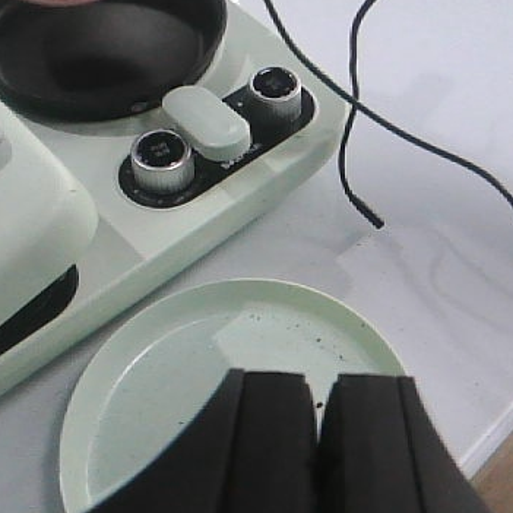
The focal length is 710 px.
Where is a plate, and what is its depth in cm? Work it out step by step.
Pixel: (154, 374)
Edges: (61, 430), (354, 312)
Size in the image = √((354 − 61)² + (430 − 312)²) = 316 px
True size ≈ 16.8 cm
Depth = focal length × true size ÷ size in the image = 710 × 16.8 ÷ 316 = 37.7 cm
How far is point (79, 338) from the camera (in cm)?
38.3
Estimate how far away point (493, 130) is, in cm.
53.2
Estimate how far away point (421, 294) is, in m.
0.449
